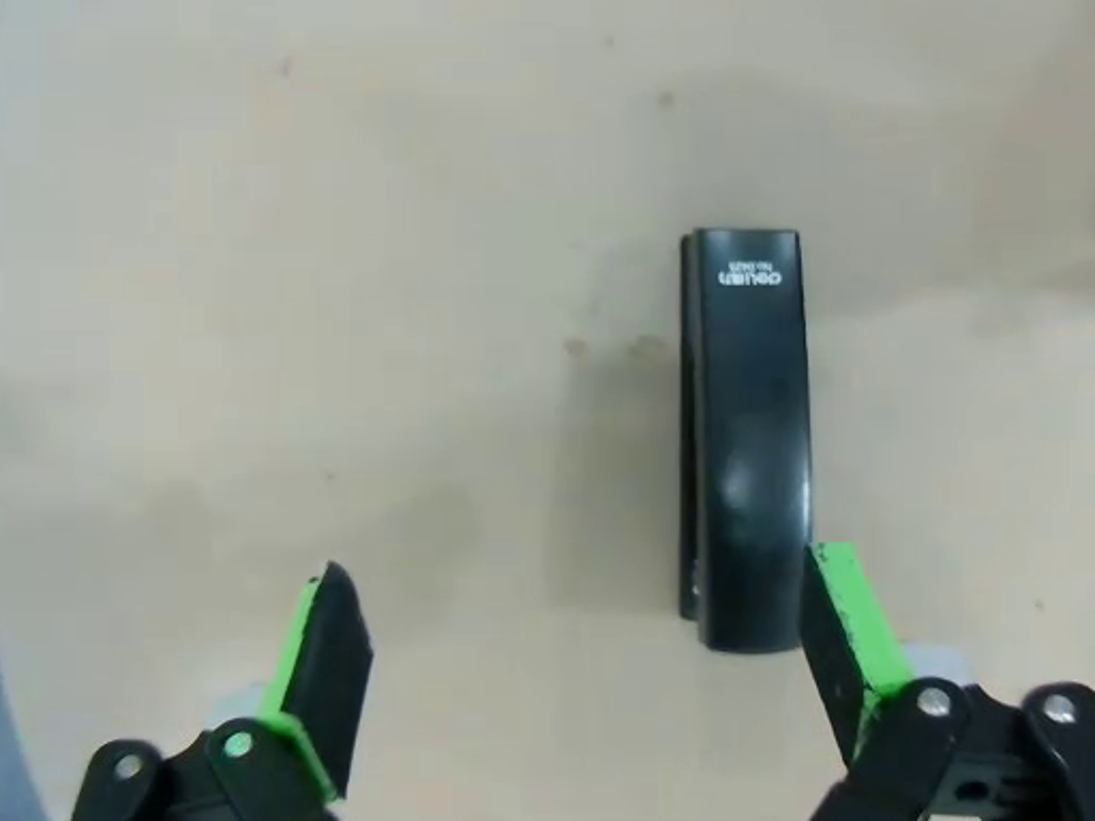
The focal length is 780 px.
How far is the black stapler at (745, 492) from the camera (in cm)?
20.1
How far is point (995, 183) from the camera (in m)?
0.237
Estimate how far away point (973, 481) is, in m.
0.241
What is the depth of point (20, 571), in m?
0.226
